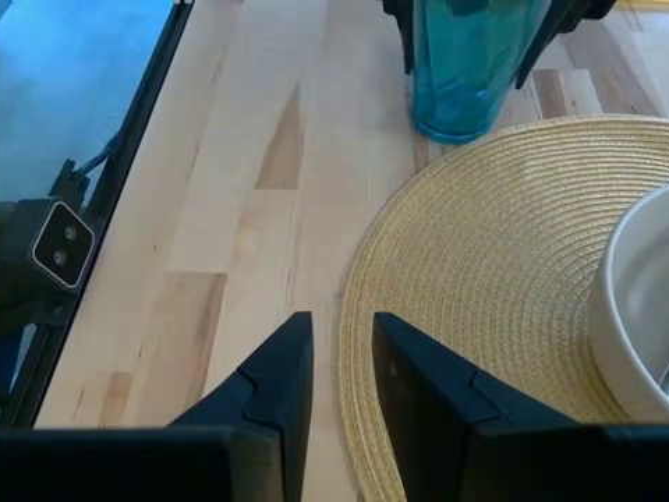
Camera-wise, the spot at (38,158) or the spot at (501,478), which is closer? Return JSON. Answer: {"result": "spot at (501,478)"}
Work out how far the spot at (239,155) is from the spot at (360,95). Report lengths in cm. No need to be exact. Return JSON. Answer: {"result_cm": 11}
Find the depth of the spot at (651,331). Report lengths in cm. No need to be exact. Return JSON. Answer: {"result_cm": 26}
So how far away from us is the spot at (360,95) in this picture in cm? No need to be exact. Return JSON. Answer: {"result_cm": 38}
